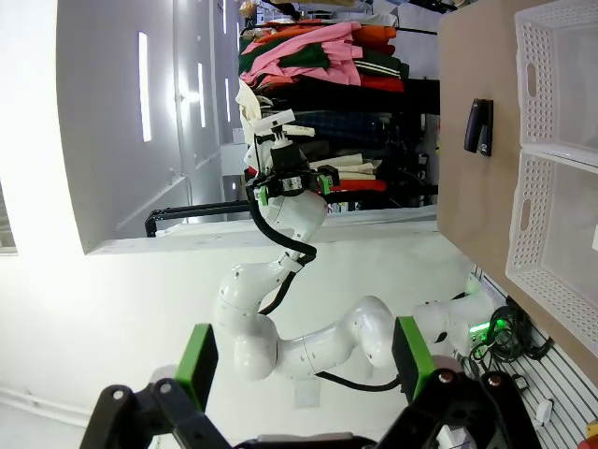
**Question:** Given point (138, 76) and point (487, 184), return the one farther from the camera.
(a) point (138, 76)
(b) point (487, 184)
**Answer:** a

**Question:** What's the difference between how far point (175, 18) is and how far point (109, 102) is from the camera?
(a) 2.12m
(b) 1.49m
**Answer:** b

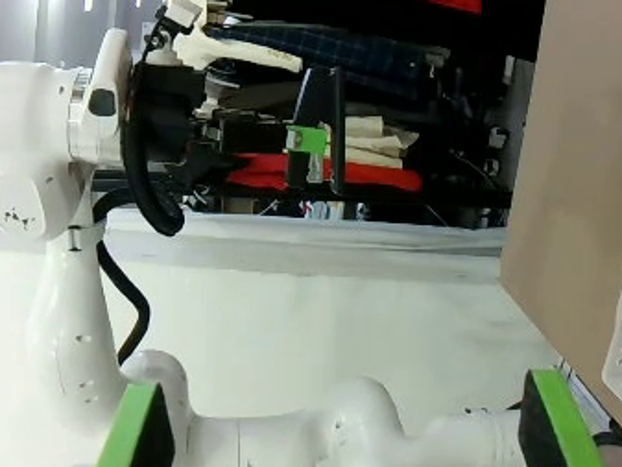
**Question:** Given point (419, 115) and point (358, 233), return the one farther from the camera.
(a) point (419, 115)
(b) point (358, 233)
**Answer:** b

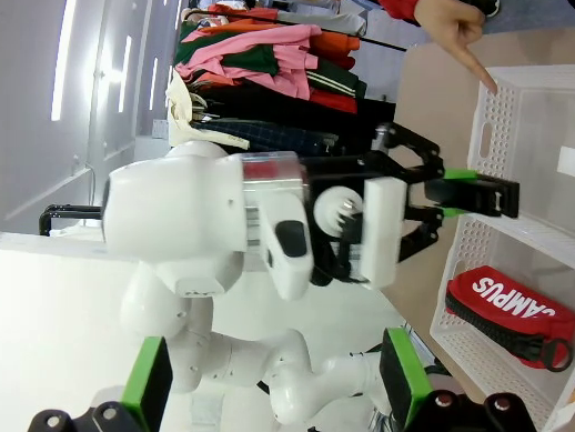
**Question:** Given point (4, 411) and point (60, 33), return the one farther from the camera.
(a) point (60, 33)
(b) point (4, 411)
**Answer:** a

